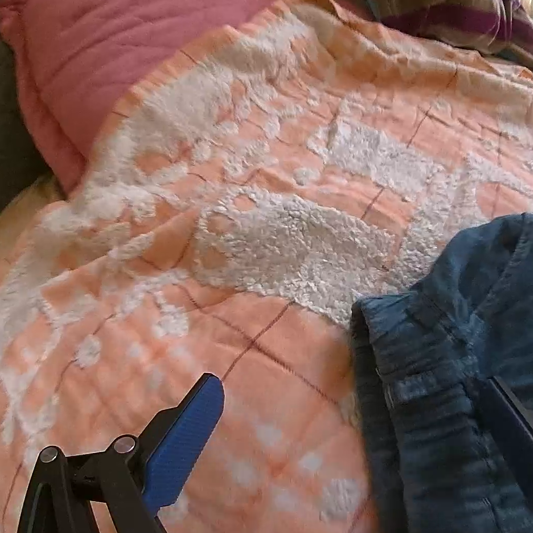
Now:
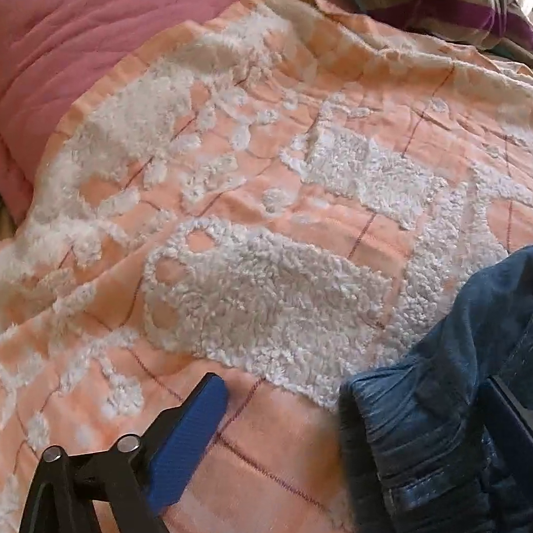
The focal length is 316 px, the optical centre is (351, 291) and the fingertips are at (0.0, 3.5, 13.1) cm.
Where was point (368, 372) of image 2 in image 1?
[373, 296]
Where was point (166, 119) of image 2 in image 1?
[211, 108]
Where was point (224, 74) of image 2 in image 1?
[258, 73]
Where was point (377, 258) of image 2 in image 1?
[384, 220]
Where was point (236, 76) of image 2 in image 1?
[267, 75]
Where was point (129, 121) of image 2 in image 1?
[180, 108]
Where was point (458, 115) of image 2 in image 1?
[458, 113]
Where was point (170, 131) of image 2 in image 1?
[214, 118]
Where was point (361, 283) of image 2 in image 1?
[371, 237]
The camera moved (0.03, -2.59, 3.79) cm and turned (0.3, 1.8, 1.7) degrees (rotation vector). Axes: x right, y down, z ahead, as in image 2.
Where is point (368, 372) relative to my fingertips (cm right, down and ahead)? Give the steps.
In image 1: (373, 296)
Lens distortion: small
Corrected for the turn = (373, 296) rotated by (-0.3, -1.8, -1.7) degrees = (363, 297)
Parallax in y = 297 - 372 = -75 px
Pixels from centre = 297 - 291 = 6 px
Depth = (focal length * move down - pixels from centre * move ahead) / parallax = (316 * (-2.59) - 6 * 3.79) / (-75) = (-818.44 - 22.74) / (-75) = -841.18 / (-75) = 11.2 cm
Right of the camera = (x - centre x) * depth / focal length = (368 - 351) * 11.2 / 316 = 0.6 cm
Down from the camera = (y - centre y) * depth / focal length = (372 - 291) * 11.2 / 316 = 2.9 cm
Offset = (right, down, depth) - fingertips = (0.6, 2.9, 11.2) - (0.0, 3.5, 13.1) = (0.6, -0.6, -1.9) cm
Between the fingers? maybe
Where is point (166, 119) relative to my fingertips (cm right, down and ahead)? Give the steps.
In image 1: (211, 108)
Lens distortion: too large to triangulate
Depth ≈ 15.7 cm
Right of the camera ≈ -12.1 cm
Down from the camera ≈ -11.2 cm
Offset = (right, down, depth) - fingertips = (-12.1, -11.2, 15.7) - (0.0, 3.5, 13.1) = (-12.1, -14.7, 2.6) cm
Between the fingers? no
